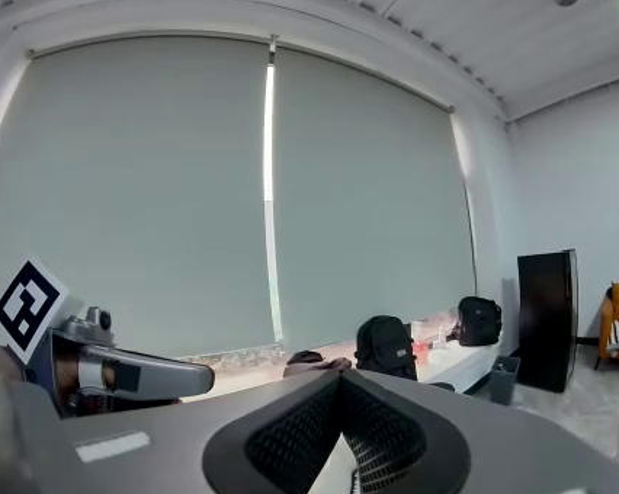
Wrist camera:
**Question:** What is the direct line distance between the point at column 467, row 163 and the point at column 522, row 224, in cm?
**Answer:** 100

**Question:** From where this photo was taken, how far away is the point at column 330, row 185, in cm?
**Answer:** 122

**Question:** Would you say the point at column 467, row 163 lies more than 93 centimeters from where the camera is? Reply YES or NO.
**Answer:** YES

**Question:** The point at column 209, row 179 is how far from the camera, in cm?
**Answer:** 101

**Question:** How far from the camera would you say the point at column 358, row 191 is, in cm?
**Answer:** 128

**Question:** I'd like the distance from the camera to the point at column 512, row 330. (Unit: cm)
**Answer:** 147

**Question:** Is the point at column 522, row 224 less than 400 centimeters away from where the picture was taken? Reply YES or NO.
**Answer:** YES

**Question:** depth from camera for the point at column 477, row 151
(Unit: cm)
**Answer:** 163

